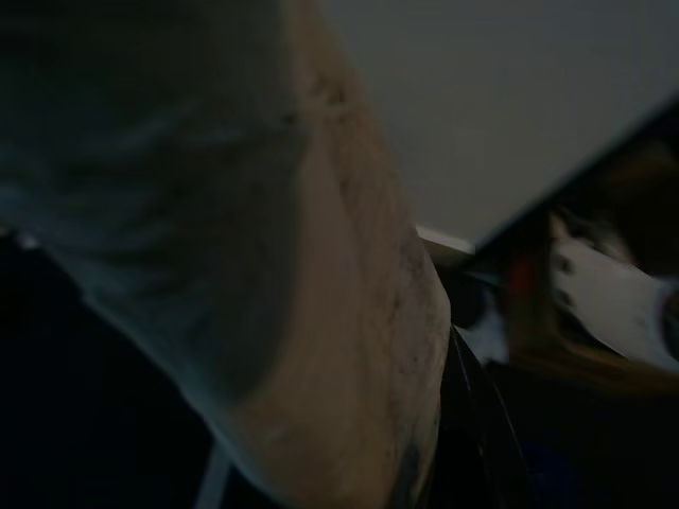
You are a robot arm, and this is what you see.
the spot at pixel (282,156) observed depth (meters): 0.066
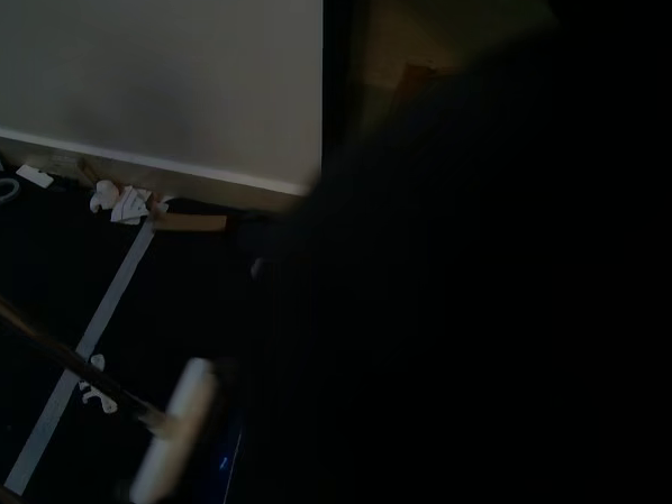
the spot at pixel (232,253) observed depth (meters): 0.800
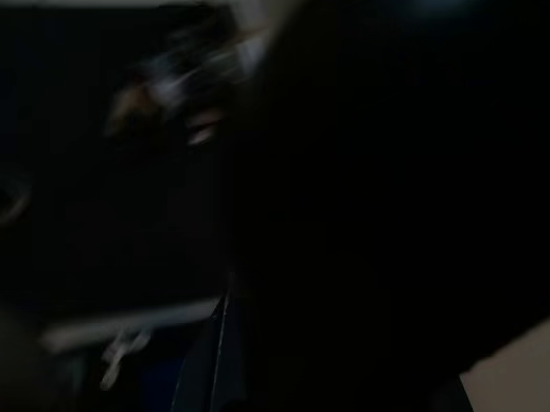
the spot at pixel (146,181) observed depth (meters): 0.806
